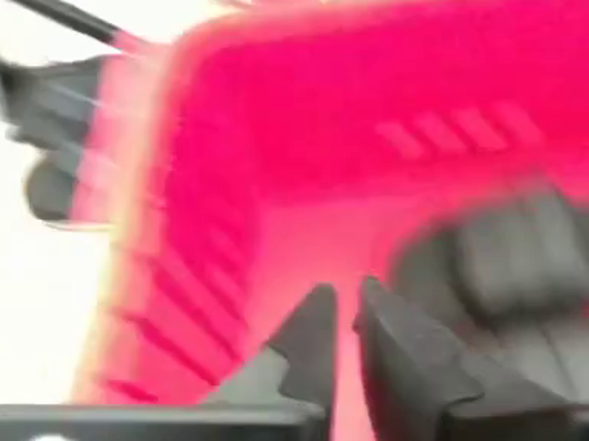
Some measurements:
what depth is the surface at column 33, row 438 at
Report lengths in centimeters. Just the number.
3.5

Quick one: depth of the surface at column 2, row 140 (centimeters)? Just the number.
61.8

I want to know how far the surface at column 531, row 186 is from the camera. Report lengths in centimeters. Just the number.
35.1

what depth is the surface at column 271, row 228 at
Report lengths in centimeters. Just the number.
45.7

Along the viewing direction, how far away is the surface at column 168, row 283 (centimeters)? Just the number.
28.9

